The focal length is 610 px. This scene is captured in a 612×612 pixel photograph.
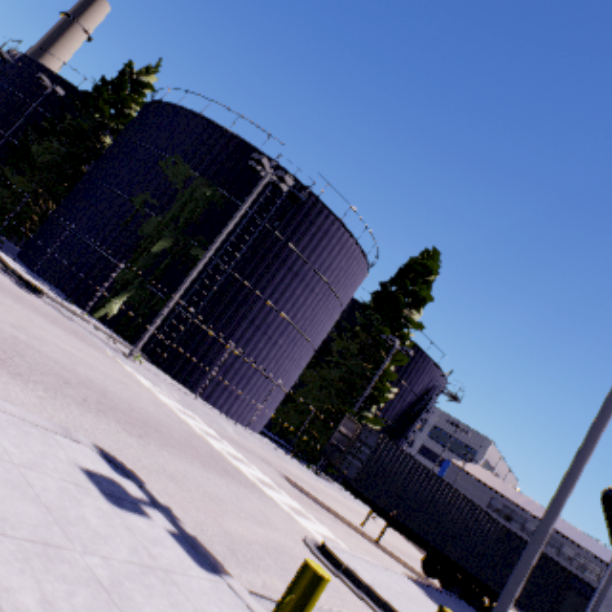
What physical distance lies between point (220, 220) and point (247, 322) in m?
5.52

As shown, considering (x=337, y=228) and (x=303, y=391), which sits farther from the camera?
(x=303, y=391)

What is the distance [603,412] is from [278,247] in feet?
76.9

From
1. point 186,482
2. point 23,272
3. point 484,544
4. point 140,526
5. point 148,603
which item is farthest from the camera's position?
point 484,544

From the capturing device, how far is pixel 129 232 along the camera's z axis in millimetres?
31262

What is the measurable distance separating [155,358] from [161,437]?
649 inches

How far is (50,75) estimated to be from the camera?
44381 millimetres

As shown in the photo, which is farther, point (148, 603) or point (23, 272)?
point (23, 272)

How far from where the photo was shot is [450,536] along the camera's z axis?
90.4 ft

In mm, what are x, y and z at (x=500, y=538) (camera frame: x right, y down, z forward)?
(8138, 9605, 28300)

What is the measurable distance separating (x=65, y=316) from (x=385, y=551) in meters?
16.3

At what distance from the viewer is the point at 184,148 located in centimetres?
3223

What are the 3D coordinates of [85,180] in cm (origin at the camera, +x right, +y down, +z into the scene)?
(-1322, -758, 3496)

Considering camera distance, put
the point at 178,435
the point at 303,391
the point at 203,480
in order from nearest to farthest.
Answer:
the point at 203,480 → the point at 178,435 → the point at 303,391

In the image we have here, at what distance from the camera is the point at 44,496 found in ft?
19.1

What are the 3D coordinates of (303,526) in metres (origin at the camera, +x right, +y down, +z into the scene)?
(-0.17, 5.75, 17.46)

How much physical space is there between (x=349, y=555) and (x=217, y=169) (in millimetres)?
21316

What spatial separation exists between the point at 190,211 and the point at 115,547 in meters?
26.6

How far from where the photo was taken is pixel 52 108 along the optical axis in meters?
44.1

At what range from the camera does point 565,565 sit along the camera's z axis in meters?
67.4

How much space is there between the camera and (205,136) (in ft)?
106

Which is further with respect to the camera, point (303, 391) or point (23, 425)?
point (303, 391)

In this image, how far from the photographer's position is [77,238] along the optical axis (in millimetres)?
31892
